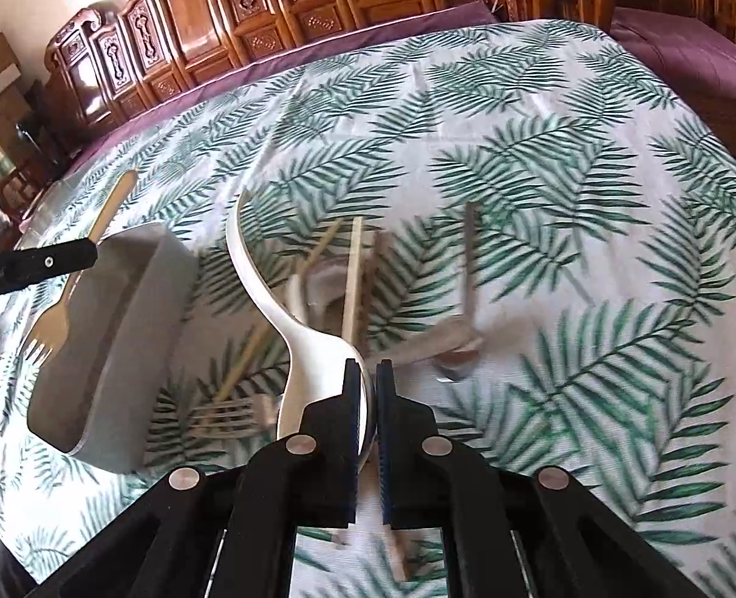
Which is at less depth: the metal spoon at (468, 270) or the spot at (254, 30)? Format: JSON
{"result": "metal spoon at (468, 270)"}

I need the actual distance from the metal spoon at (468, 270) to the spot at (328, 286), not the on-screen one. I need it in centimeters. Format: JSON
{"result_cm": 9.3}

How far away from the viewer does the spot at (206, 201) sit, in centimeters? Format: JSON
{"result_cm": 37.8}

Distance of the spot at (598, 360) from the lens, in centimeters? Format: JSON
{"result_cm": 17.5}

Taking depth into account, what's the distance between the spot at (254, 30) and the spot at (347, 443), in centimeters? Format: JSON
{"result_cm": 138.9}

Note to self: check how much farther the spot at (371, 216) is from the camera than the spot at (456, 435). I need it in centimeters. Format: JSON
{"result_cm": 10.6}

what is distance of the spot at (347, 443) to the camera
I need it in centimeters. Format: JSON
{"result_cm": 8.5}

